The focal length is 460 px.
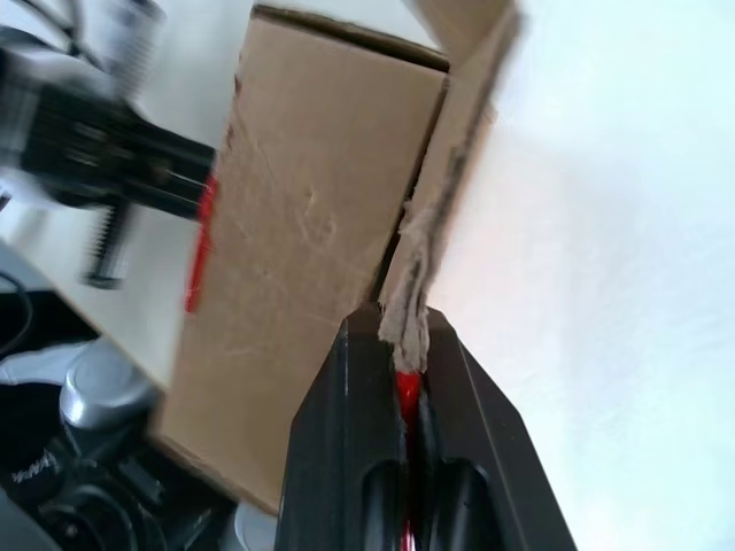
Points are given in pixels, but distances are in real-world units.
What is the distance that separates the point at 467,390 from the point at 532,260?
0.476ft

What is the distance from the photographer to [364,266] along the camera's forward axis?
10.4 centimetres

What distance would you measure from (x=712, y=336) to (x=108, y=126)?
0.246 meters

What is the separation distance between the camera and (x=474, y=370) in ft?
0.222

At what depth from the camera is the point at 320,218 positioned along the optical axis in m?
0.106

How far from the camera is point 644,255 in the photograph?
181 mm

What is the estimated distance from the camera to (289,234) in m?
0.110

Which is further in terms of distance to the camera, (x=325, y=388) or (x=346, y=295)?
(x=346, y=295)

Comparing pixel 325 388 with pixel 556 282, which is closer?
pixel 325 388

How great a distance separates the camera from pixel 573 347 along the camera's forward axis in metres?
0.194

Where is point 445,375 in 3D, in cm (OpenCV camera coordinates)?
(1.2, 1.5, 6.6)

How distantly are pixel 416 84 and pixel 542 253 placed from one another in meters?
0.121

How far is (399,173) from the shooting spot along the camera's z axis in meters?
0.100

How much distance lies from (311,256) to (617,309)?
0.470 ft

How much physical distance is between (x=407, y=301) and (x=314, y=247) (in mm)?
43

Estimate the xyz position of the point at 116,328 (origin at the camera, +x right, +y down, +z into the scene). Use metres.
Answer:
(-0.147, 0.033, 0.272)

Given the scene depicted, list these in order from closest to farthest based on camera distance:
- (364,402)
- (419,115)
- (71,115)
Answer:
(364,402) < (419,115) < (71,115)

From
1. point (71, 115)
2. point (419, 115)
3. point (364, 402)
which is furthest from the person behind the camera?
point (71, 115)

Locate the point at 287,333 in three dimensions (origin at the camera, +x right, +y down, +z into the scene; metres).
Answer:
(-0.018, 0.015, 0.113)

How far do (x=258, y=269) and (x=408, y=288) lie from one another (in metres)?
0.056

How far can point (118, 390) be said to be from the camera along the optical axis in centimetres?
39.8

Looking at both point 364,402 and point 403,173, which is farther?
point 403,173

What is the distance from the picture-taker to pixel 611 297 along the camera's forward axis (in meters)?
0.187
